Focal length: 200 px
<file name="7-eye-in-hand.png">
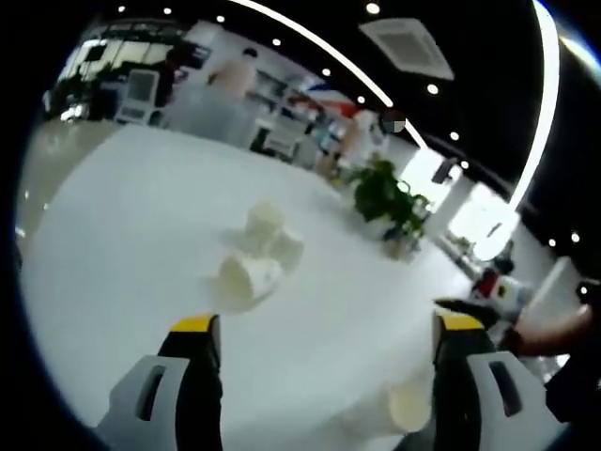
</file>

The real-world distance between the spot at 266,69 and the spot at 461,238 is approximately 5.93 m.
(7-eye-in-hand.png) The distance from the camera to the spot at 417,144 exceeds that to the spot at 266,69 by 1.89 m.
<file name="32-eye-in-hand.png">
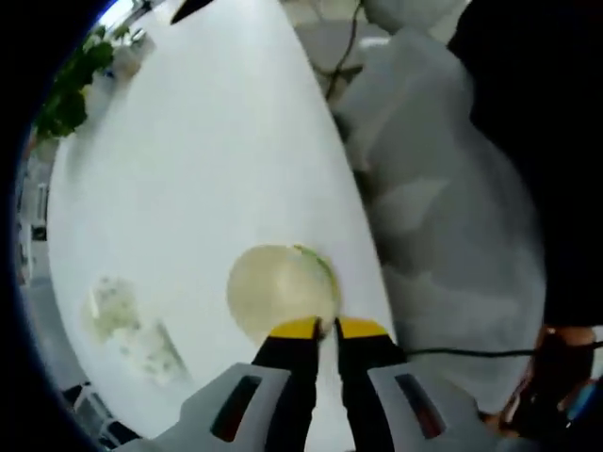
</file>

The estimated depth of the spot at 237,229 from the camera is 0.22 m.
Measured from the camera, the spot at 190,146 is 0.22 m away.
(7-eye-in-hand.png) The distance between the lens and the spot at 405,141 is 5.62 m.
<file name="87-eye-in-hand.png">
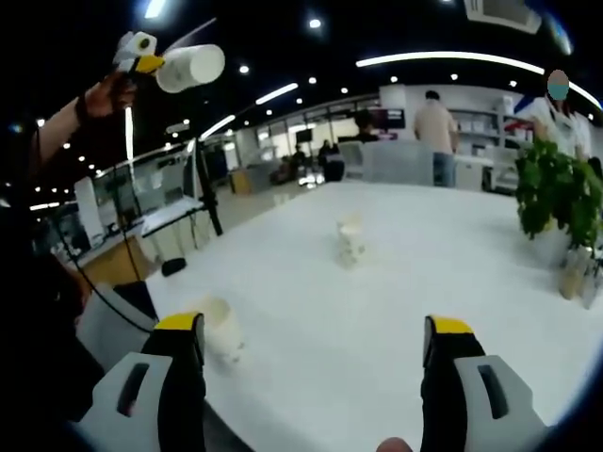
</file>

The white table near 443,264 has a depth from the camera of 0.37 m.
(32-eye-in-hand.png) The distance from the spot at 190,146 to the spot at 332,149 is 0.20 m.
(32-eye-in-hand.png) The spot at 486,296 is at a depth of 0.15 m.
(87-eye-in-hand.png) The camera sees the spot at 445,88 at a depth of 3.08 m.
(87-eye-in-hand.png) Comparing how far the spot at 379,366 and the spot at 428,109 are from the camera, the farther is the spot at 428,109.
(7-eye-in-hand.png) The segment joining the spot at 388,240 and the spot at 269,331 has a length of 0.70 m.
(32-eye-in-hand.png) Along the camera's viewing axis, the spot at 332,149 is 0.23 m out.
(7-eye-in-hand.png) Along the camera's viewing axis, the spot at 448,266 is 1.35 m out.
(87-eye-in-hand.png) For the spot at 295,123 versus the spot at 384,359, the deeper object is the spot at 295,123.
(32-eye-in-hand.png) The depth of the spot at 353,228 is 0.23 m.
